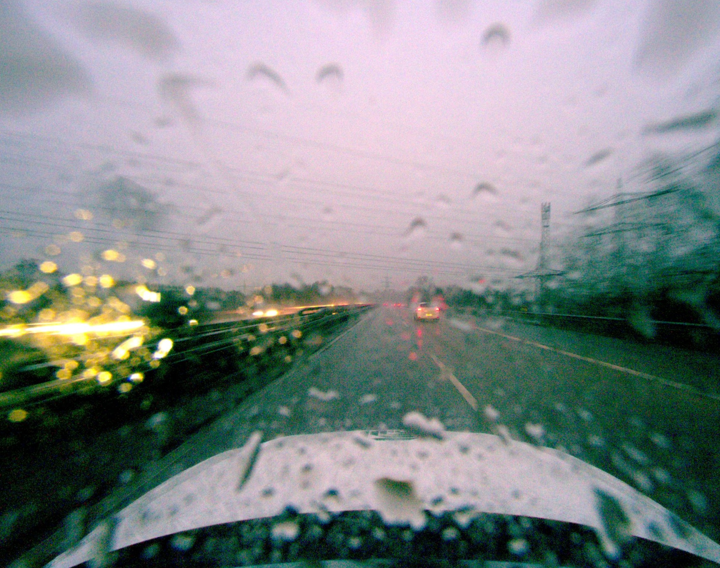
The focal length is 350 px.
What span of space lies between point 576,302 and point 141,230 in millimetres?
28057

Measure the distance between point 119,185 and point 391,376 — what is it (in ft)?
17.5

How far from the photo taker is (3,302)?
2044 centimetres

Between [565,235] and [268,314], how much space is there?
26071 mm

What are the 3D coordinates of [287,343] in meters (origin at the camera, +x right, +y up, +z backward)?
(-2.35, -1.97, -11.61)

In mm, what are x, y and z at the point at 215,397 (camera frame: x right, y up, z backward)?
(-2320, -1846, -5777)

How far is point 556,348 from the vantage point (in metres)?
10.2

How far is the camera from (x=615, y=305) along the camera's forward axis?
2209cm

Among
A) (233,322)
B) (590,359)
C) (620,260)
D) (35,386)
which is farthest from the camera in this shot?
(620,260)

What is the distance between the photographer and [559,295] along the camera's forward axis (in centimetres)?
2582

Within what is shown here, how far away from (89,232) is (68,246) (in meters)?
0.28

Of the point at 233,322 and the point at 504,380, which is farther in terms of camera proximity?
the point at 233,322

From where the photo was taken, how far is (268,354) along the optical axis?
948 centimetres

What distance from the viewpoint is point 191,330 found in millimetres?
8368

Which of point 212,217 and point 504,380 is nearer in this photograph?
point 212,217

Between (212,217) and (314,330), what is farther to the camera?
(314,330)

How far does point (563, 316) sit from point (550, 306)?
875 cm

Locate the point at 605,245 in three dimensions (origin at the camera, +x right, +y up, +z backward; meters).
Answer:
(18.16, 2.79, -24.69)

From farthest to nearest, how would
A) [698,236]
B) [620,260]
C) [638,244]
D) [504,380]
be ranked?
[620,260]
[638,244]
[698,236]
[504,380]

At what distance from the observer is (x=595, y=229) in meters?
24.8

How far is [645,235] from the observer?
66.2 feet

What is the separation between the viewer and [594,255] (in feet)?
76.9

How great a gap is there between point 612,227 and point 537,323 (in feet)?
29.1
